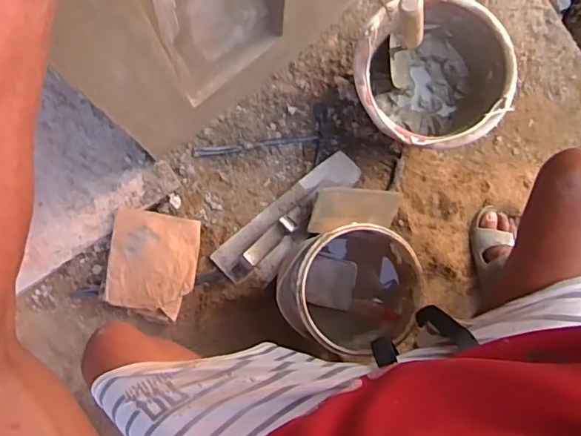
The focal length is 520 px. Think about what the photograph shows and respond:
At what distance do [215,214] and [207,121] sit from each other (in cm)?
15.7

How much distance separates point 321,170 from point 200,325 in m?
0.331

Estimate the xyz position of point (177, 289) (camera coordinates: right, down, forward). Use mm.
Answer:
(-183, 116, 836)

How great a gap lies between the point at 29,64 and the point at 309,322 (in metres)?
0.514

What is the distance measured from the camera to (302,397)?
59.6 centimetres

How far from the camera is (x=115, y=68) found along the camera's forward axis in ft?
1.616

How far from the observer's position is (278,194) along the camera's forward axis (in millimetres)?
891

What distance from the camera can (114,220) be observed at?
2.780 feet

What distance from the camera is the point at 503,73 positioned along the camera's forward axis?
0.808m

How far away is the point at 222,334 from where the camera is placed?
864mm

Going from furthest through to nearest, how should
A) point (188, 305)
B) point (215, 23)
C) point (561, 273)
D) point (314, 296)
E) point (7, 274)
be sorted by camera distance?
point (188, 305), point (314, 296), point (215, 23), point (561, 273), point (7, 274)

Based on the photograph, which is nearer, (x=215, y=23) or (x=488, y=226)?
(x=215, y=23)

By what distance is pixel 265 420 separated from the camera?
603mm

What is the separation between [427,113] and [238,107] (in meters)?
0.323

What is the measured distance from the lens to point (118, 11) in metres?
0.418

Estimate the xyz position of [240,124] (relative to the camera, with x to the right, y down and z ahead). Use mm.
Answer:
(-86, -160, 890)

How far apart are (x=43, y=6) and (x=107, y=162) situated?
637mm

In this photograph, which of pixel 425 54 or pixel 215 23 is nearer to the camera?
pixel 215 23

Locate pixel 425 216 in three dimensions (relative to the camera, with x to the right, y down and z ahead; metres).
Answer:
(0.237, -0.002, 0.915)

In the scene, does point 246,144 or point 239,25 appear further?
point 246,144

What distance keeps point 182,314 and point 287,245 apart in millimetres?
210

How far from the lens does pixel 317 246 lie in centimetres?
70.6

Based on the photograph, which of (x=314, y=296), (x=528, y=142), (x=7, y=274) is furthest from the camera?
(x=528, y=142)
